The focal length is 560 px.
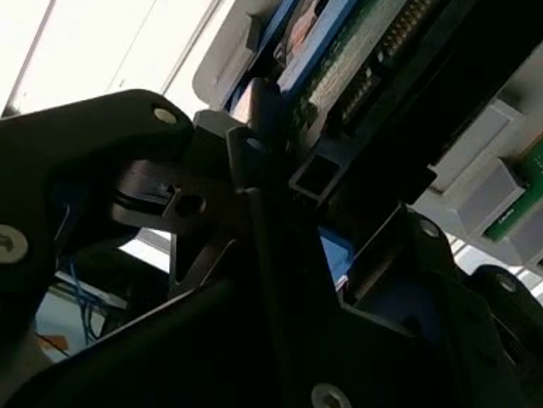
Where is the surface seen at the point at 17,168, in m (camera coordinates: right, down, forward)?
(-0.037, -0.005, 0.081)

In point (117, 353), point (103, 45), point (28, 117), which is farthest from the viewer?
point (103, 45)

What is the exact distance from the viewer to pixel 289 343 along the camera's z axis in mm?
72

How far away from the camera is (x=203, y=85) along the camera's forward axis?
0.256 metres

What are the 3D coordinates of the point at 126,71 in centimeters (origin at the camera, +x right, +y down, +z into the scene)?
(-6.9, -6.3, 26.1)

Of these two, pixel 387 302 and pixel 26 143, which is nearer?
pixel 26 143

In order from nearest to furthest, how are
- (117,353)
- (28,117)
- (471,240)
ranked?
(117,353)
(28,117)
(471,240)

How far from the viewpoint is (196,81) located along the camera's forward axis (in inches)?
10.08

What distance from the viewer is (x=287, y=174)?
113 millimetres

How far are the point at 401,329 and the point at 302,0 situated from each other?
13.7 cm

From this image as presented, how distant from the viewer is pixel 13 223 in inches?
2.86

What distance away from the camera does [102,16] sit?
246 millimetres

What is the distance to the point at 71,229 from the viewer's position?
103 millimetres

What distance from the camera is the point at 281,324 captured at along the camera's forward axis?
0.074m

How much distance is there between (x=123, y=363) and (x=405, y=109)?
0.066 m

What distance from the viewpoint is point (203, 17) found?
9.66 inches

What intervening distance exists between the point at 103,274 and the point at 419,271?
121.7 centimetres

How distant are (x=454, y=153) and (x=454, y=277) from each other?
0.169m

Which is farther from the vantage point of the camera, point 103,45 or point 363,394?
point 103,45

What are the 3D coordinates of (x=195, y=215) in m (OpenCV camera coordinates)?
(-0.016, 0.002, 0.116)

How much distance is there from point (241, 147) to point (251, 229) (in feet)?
0.100

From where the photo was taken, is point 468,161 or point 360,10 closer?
point 360,10

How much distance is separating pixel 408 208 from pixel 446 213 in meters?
0.179
